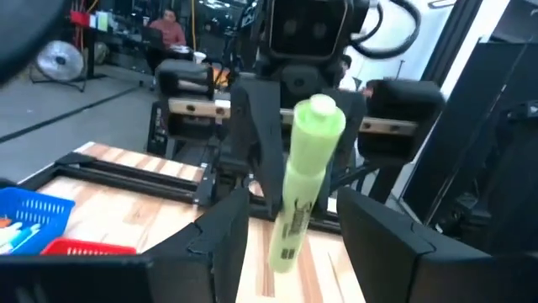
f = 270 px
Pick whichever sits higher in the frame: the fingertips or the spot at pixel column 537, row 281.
the fingertips
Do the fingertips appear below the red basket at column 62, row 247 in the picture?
no
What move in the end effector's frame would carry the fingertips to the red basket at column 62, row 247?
left by 30.7 cm, then down by 20.0 cm, then forward by 21.8 cm
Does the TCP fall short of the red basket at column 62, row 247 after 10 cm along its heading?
yes
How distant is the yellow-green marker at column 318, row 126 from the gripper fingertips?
3.3 cm
